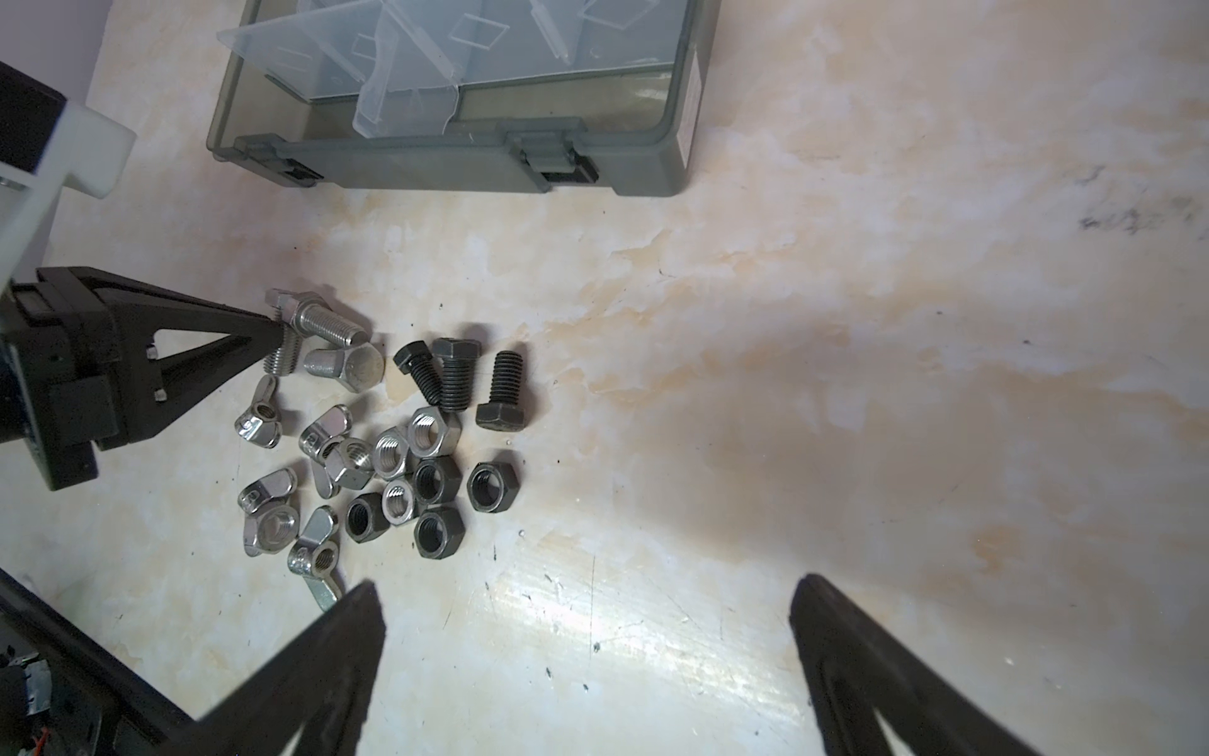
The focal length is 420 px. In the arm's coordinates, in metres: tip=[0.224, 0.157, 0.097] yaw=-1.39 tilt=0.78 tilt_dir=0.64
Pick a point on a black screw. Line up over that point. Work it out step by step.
Black screw: pixel (413, 358)
Spot straight below the gripper: (670, 537)
Offset right in the image ≈ -0.126 m
Offset up in the image ≈ 0.077 m
Image right, in the arm's axes = (cos(yaw), sin(yaw)) = (cos(-1.39), sin(-1.39)) = (0.180, -0.984)
Image up, in the arm's axes = (-sin(yaw), cos(yaw)) = (0.984, 0.180)
Move = offset right · image right + offset up · image up = -0.126 · (0.180, -0.984) + 0.077 · (0.984, 0.180) = (0.053, 0.138) m
New position = tip + move = (0.224, 0.157) + (0.053, 0.138) = (0.277, 0.295) m
Length of the move = √(0.053² + 0.138²) = 0.148 m
Lined up before the move (within 0.02 m)? 0.148 ≥ 0.02, so no
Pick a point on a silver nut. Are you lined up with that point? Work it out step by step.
Silver nut: pixel (434, 429)
Spot straight below the gripper: (670, 537)
Offset right in the image ≈ -0.122 m
Offset up in the image ≈ 0.044 m
Image right, in the arm's axes = (cos(yaw), sin(yaw)) = (cos(-1.39), sin(-1.39)) = (0.180, -0.984)
Image up, in the arm's axes = (-sin(yaw), cos(yaw)) = (0.984, 0.180)
Move = offset right · image right + offset up · image up = -0.122 · (0.180, -0.984) + 0.044 · (0.984, 0.180) = (0.021, 0.128) m
New position = tip + move = (0.224, 0.157) + (0.021, 0.128) = (0.245, 0.285) m
Length of the move = √(0.021² + 0.128²) = 0.130 m
Lined up (within 0.02 m)? 0.130 ≥ 0.02, so no
